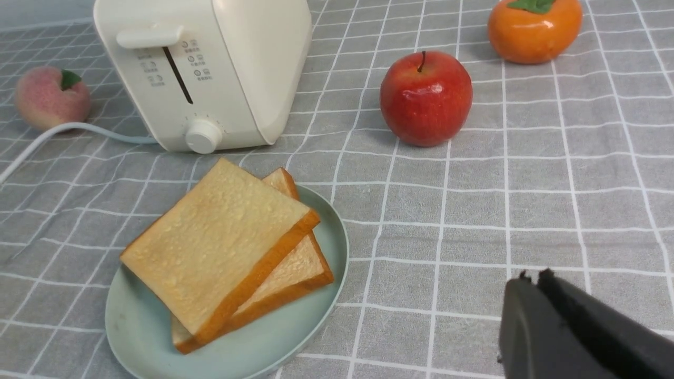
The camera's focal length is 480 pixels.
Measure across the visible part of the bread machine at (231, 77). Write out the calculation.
Physical size ≈ 17.2 cm
Edge pixels: (119, 77), (299, 77)
Size in pixels = 299 − 119 = 180 px
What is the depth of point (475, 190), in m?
0.39
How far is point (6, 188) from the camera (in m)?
0.54
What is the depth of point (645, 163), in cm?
37.6
